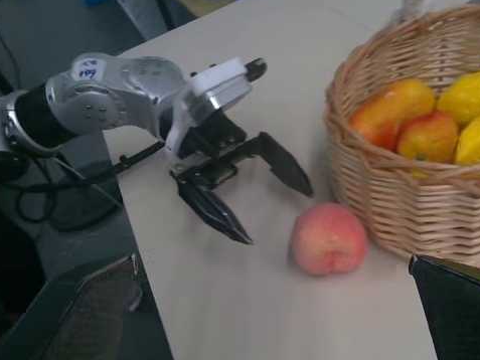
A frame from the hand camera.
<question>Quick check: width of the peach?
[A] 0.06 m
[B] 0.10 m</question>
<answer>A</answer>
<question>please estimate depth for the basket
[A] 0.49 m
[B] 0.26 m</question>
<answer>B</answer>
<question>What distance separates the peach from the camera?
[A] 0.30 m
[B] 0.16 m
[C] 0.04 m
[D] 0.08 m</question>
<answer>A</answer>
